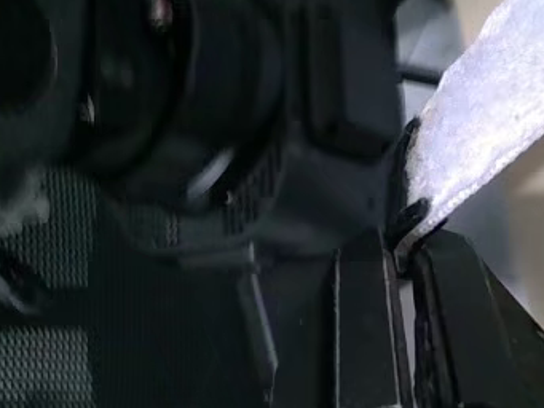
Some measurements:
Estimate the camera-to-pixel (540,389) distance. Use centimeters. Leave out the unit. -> 6
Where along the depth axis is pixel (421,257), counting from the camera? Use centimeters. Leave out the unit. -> 8
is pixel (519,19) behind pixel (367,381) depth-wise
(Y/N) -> Y
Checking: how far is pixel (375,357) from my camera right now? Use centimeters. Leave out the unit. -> 7
